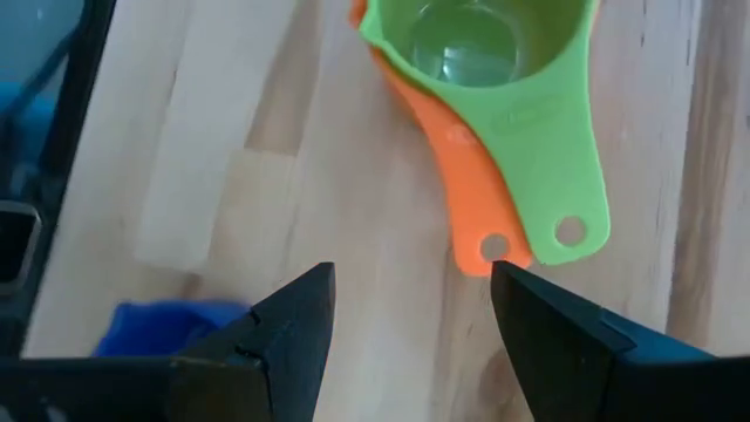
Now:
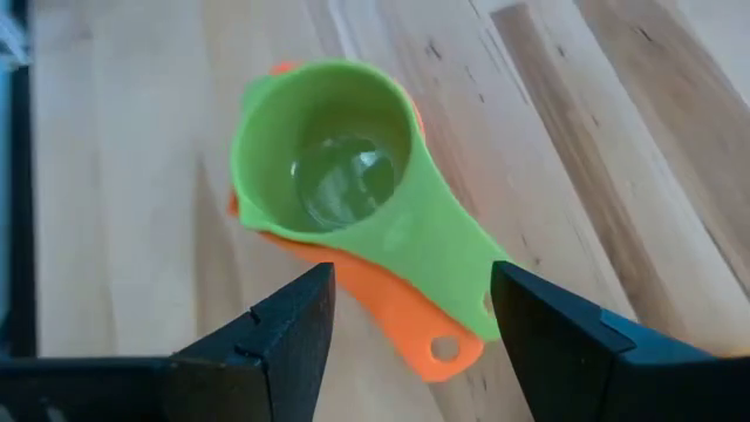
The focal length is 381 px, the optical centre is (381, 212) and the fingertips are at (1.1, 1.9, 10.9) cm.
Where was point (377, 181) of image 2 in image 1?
[495, 68]
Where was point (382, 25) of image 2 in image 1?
out of view
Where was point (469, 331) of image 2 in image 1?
[527, 243]
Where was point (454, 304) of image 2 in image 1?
[531, 211]
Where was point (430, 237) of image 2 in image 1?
[545, 136]
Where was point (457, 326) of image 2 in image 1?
[520, 234]
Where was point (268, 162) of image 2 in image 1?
out of view
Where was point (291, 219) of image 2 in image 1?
[403, 52]
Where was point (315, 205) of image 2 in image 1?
[422, 56]
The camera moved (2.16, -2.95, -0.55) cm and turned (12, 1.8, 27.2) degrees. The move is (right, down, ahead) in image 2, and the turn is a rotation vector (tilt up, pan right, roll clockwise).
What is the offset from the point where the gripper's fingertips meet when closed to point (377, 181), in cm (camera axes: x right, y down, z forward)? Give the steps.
Same point in image 1: (495, 68)
Lens distortion: small
With the camera's turn undone = (495, 68) rotated by (-12, -1.8, -27.2) degrees = (421, 121)
Shift in y = 121 − 181 = -60 px
Pixels from centre = 121 − 212 = -91 px
Depth = (focal length × move down − pixels from centre × move ahead) / shift = (381 × (-2.95) − (-91) × (-0.55)) / (-60) = (-1123.95 − 50.05) / (-60) = -1174 / (-60) = 19.6 cm
Right of the camera = (x − centre x) × depth / focal length = (377 − 381) × 19.6 / 381 = -0.2 cm
Down from the camera = (y − centre y) × depth / focal length = (181 − 212) × 19.6 / 381 = -1.6 cm
Offset = (right, down, depth) − fingertips = (-0.2, -1.6, 19.6) − (1.1, 1.9, 10.9) = (-1.3, -3.5, 8.7) cm
Between the fingers? no
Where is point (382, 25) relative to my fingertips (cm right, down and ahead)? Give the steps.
Same point in image 1: out of view, so can't triangulate
Depth by eye ≈ 23.3 cm
Right of the camera ≈ 0.0 cm
Down from the camera ≈ -11.6 cm
Offset = (right, down, depth) − fingertips = (0.0, -11.6, 23.3) − (1.1, 1.9, 10.9) = (-1.1, -13.5, 12.4) cm
Between the fingers? no
